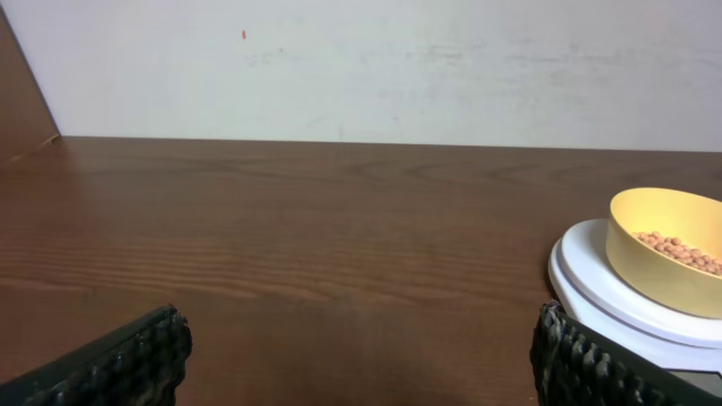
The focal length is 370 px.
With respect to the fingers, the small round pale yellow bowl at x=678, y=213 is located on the right.
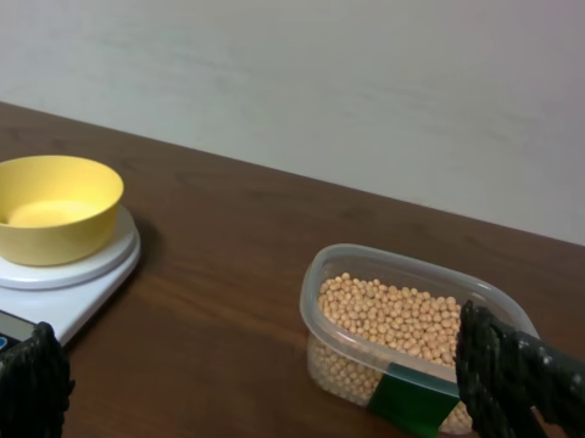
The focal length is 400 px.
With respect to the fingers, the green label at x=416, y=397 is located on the right.
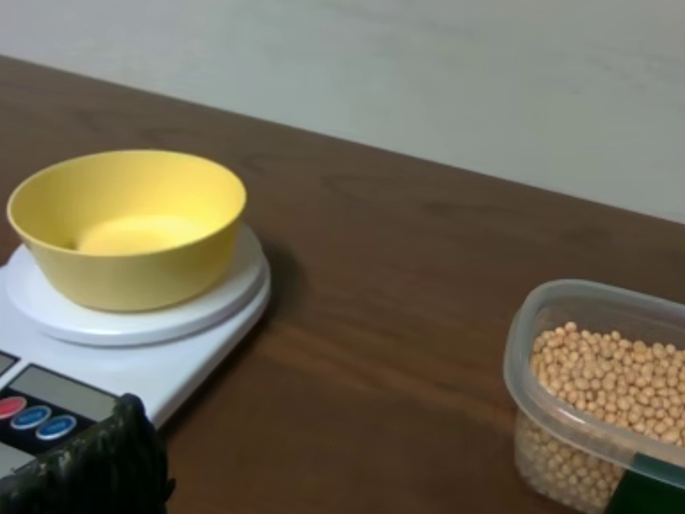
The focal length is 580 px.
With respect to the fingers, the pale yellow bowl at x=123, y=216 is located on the left.
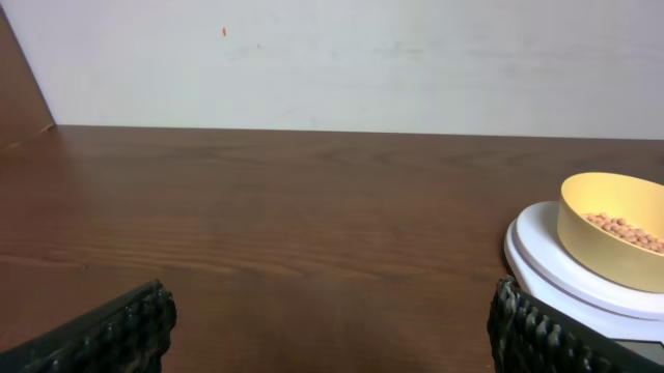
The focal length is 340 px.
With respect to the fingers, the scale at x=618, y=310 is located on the right.
